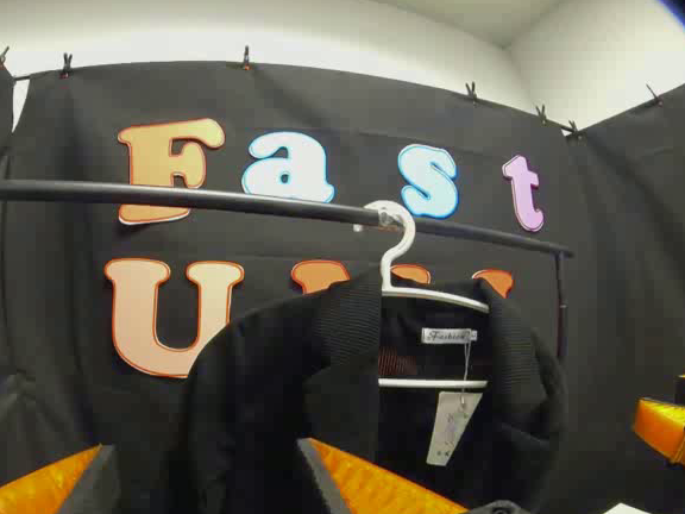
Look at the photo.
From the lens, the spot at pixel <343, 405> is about 32 centimetres away.
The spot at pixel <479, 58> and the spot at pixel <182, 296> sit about 148 centimetres from each other.
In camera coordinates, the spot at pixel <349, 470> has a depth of 12 centimetres.
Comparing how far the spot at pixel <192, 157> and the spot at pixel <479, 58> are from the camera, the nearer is the spot at pixel <192, 157>.
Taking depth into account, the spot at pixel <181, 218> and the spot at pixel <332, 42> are 91 centimetres apart.
